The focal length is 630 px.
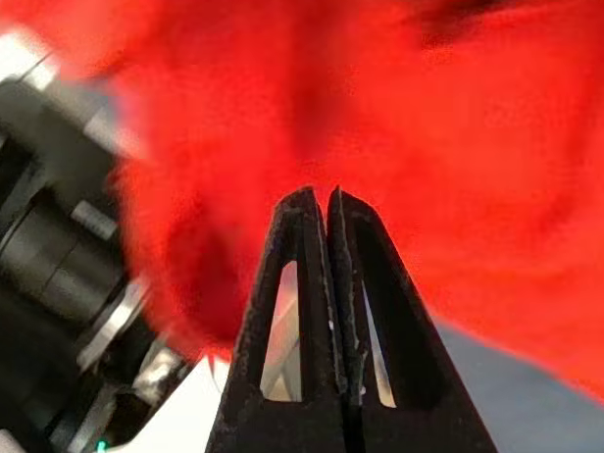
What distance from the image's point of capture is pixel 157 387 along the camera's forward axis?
2.248 feet

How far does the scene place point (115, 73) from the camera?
0.16 m

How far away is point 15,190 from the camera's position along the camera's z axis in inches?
24.68

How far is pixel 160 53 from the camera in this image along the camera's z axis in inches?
6.37

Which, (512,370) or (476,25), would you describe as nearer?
(476,25)

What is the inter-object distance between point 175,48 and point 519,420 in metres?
0.20

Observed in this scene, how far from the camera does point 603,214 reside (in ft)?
0.59

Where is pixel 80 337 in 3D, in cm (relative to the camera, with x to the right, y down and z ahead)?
(-24.0, 12.0, 67.0)

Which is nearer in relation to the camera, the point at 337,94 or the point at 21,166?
the point at 337,94

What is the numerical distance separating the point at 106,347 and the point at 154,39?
1.893 ft

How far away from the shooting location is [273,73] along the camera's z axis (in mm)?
171

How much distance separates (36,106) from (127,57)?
0.46 meters

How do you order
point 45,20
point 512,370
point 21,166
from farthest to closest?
point 21,166
point 512,370
point 45,20

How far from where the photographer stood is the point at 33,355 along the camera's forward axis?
1.275 ft

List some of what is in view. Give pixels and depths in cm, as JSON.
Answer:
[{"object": "red cloth", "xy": [471, 123], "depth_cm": 17.8}]

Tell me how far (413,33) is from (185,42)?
0.06 m

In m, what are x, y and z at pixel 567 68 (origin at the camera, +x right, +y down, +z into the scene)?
(0.069, -0.042, 0.169)

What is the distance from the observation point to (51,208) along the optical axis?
61.3 cm
